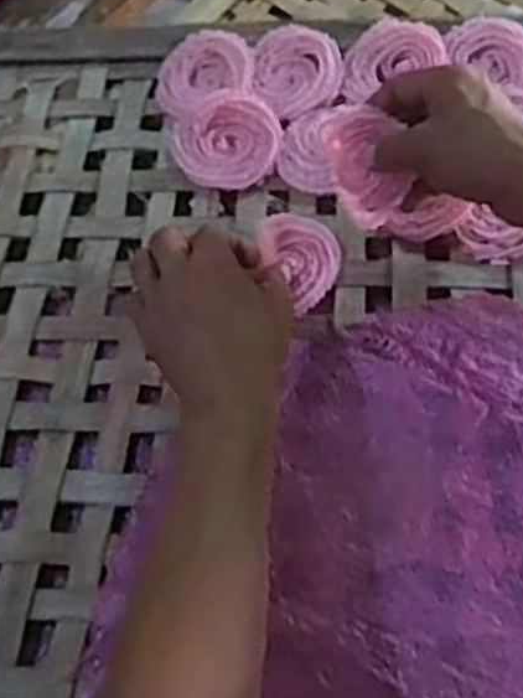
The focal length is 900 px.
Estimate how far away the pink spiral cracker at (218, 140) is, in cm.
65.1
